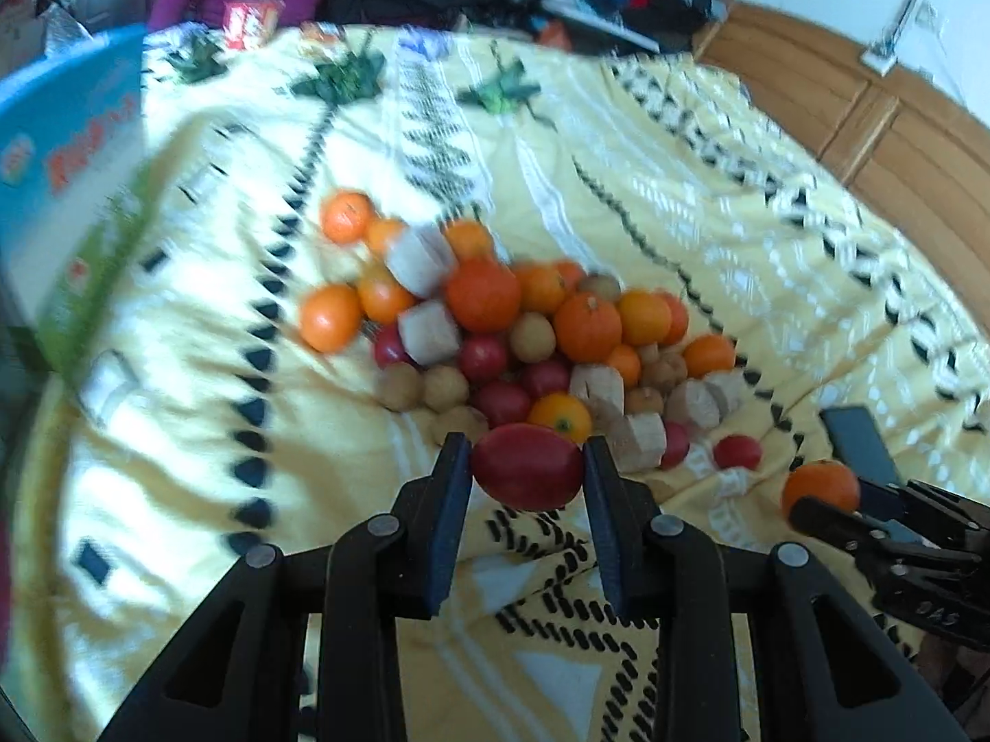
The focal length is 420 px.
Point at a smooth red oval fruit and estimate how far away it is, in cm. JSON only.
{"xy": [526, 466], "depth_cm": 10.4}
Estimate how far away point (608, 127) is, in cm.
68.5
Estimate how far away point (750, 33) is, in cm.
90.4
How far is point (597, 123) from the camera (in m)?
0.677
